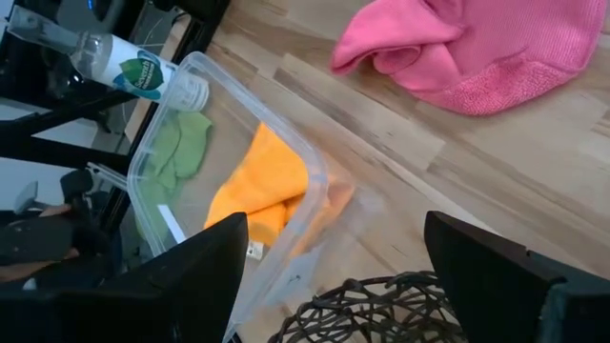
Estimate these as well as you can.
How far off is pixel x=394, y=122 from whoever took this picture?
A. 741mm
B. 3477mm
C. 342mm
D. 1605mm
C.
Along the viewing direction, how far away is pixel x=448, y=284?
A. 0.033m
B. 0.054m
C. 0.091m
C.
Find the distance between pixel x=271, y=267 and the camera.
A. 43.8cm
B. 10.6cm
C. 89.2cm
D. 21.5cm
D.
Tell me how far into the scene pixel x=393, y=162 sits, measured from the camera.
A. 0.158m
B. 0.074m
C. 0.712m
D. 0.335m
D.
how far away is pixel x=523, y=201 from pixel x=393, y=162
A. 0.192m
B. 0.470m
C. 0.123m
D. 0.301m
C.
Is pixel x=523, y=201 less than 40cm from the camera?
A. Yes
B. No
A.
